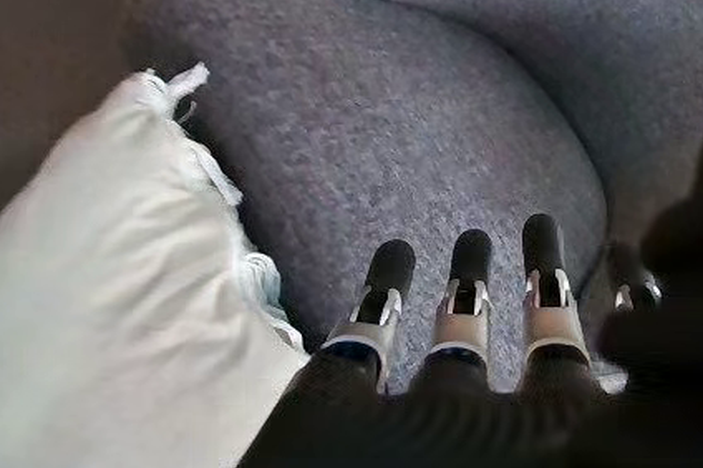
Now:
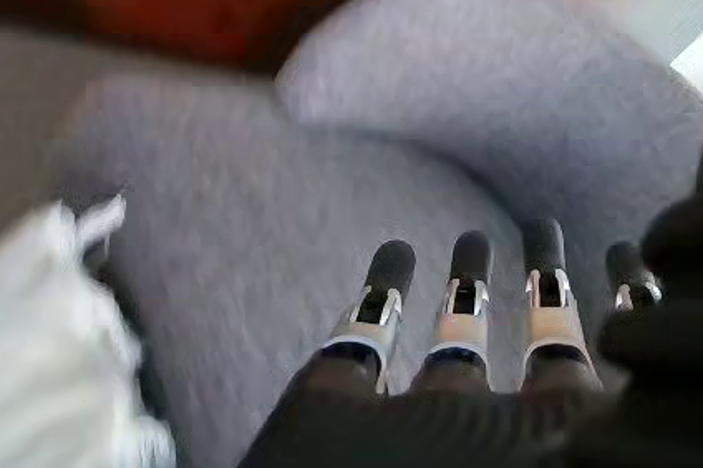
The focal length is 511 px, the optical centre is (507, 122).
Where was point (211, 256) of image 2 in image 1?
[288, 115]
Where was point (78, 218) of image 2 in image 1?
[164, 78]
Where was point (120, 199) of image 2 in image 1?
[198, 62]
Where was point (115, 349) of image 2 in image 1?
[220, 191]
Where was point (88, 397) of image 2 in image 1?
[205, 228]
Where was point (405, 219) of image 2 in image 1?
[448, 89]
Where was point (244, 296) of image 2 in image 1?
[321, 150]
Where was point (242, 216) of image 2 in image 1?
[309, 80]
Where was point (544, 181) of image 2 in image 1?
[578, 56]
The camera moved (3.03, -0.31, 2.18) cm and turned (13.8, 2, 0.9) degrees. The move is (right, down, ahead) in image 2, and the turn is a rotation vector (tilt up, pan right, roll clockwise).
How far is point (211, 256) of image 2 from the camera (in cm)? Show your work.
Match in image 1: (288, 115)
Lens distortion: small
Without the rotation = (288, 115) rotated by (-13.8, -2, -0.9) degrees = (261, 245)
Shift in x = 261 − 211 = 50 px
Pixels from centre = 261 − 507 = -246 px
Depth = (focal length × move right − pixels from centre × move ahead) ÷ shift = (511 × 3.03 − (-246) × 2.18) ÷ 50 = (1548.33 − (-536.28)) ÷ 50 = 2084.61 ÷ 50 = 41.7 cm
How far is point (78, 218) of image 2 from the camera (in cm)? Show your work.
Match in image 1: (164, 78)
Lens distortion: small
Without the rotation = (164, 78) rotated by (-13.8, -2, -0.9) degrees = (134, 208)
Shift in x = 134 − 78 = 56 px
Pixels from centre = 134 − 507 = -373 px
Depth = (focal length × move right − pixels from centre × move ahead) ÷ shift = (511 × 3.03 − (-373) × 2.18) ÷ 56 = (1548.33 − (-813.14)) ÷ 56 = 2361.47 ÷ 56 = 42.2 cm
